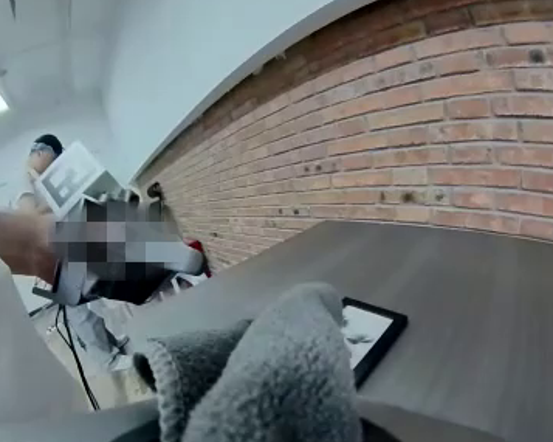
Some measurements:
Query: Tell me how far into the scene point (58, 176) sits, measured from the camera. Measure in centimeters.
Result: 18.6
Query: Tell me how far into the scene point (67, 284) sits, measured from the camera. Measure in centimeters.
Result: 17.8
Query: How far does point (67, 284) sit from point (58, 176)? Measure in centimeters.
Result: 11.0
Query: How far into the scene is point (278, 194), counting from the camera? Measure in centimeters.
Result: 117.0
Query: Distance of point (81, 334) from the lens? Measure in centimeters.
Result: 113.9
Query: How far away from the viewer does point (364, 205) sit? Measure in centimeters.
Result: 83.5
Query: Point (278, 194) from point (316, 145), distance? Measure in centimeters.
Result: 33.5
